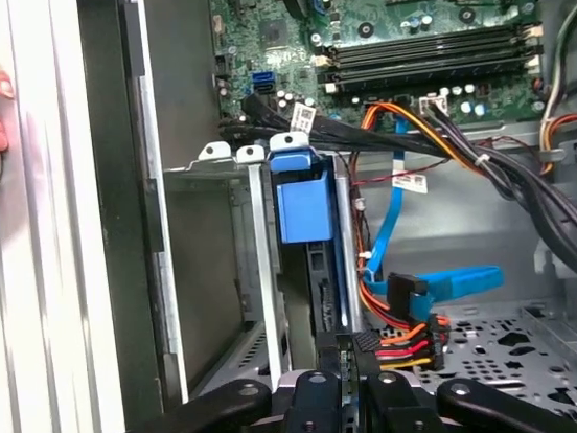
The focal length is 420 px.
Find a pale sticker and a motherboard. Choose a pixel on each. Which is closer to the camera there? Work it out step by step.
Pale sticker: pixel (303, 114), depth ~ 25.1 cm
Motherboard: pixel (336, 24), depth ~ 32.0 cm
Depths: 25.1 < 32.0
Answer: pale sticker
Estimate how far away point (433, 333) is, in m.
0.186
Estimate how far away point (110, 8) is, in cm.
17.4
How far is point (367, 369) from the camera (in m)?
0.126
